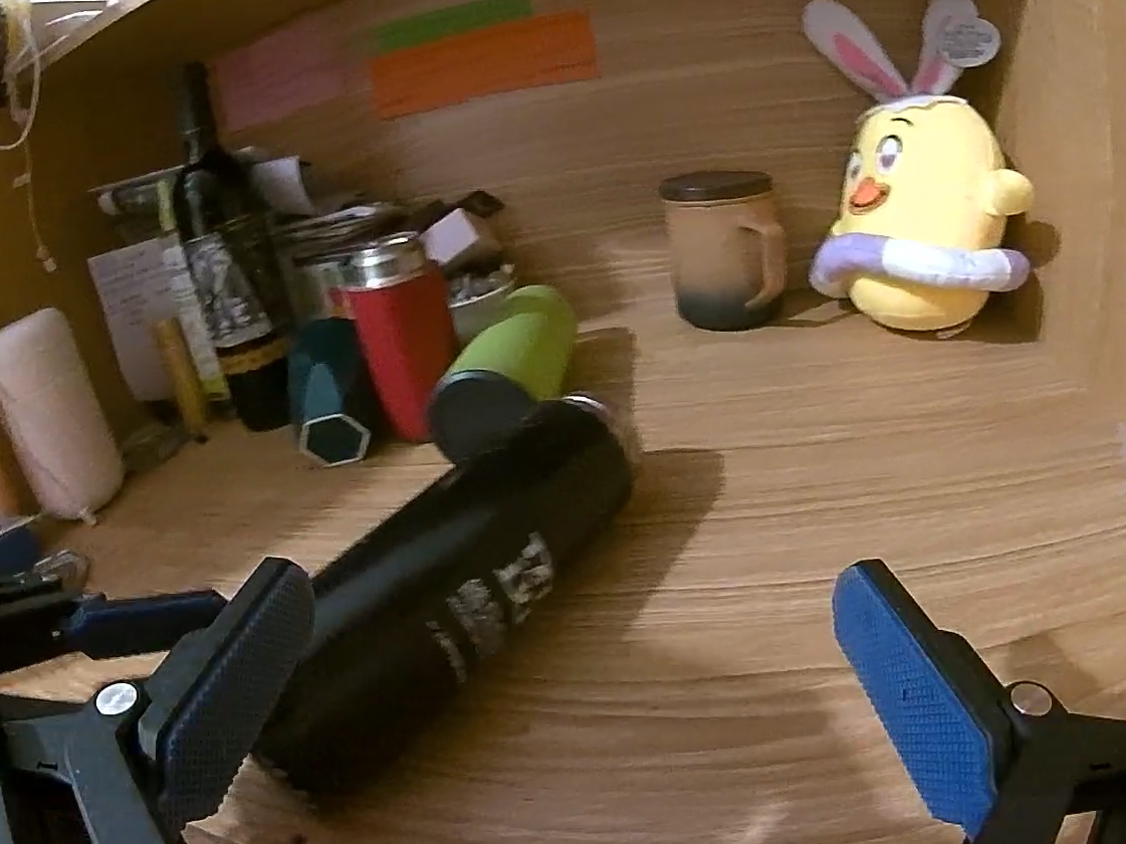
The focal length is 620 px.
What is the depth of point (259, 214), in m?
0.422
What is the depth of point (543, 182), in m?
0.537
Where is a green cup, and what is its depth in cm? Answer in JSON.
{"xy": [517, 358], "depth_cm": 34.3}
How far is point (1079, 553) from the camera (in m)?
0.197
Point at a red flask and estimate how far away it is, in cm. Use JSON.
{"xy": [394, 289], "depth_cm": 35.2}
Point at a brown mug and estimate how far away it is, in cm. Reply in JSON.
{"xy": [729, 249], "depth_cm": 44.5}
